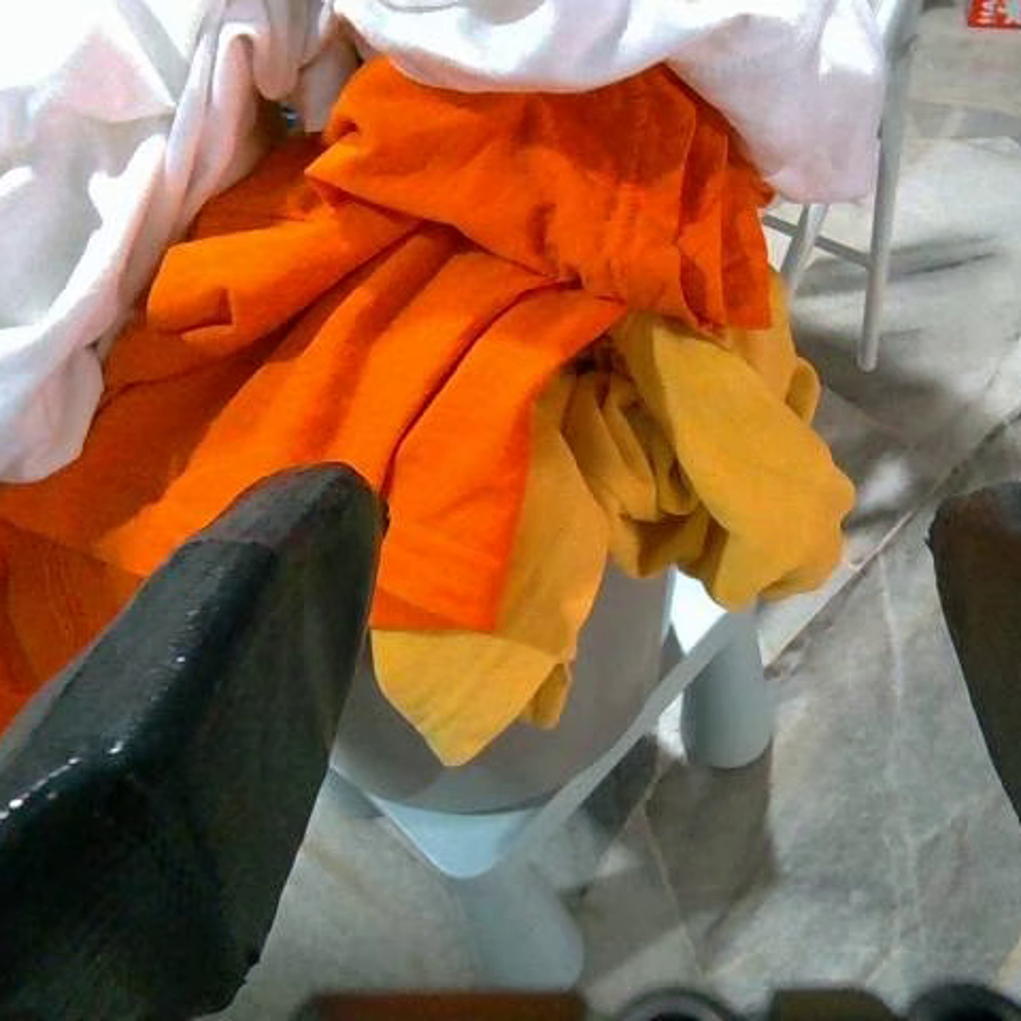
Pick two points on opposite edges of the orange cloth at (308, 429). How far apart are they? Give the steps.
Real size ≈ 12.6 cm
Endpoints: (153, 289), (499, 601)
Size in pixels = √((499 − 153)² + (601 − 289)²) = 466 px
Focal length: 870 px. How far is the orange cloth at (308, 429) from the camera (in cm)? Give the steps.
Depth = focal length × real size / size in pixels = 870 × 12.6 / 466 = 23.5 cm
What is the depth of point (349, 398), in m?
0.241
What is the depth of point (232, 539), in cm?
7.5
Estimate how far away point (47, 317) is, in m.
0.228
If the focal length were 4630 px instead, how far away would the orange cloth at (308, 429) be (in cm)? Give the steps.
Depth = focal length × real size / size in pixels = 4630 × 12.6 / 466 = 125.2 cm
